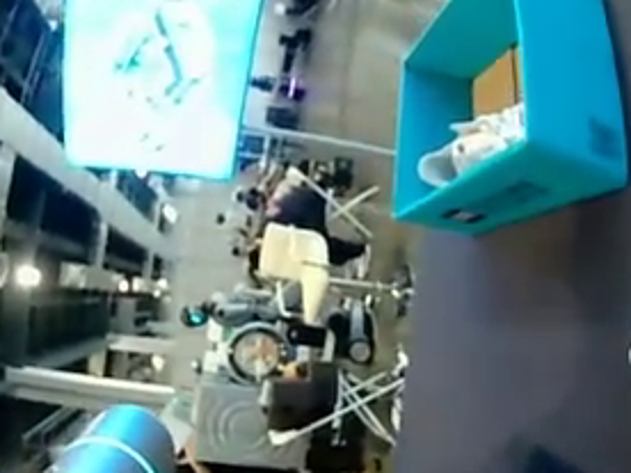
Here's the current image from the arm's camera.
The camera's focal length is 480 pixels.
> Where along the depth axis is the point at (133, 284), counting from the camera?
Close to 6.44 m.
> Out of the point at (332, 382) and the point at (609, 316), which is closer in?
The point at (609, 316) is in front.
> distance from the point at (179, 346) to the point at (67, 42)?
Around 5.19 m.
